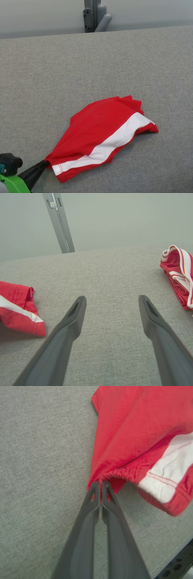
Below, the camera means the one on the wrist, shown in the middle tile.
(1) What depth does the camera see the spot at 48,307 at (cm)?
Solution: ~22.8 centimetres.
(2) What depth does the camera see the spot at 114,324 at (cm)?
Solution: ~18.7 centimetres.
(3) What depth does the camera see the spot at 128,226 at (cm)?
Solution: ~66.6 centimetres.
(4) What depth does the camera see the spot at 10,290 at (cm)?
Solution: ~21.0 centimetres.
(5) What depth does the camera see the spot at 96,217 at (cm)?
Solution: ~64.5 centimetres.
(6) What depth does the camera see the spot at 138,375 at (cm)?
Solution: ~13.8 centimetres.
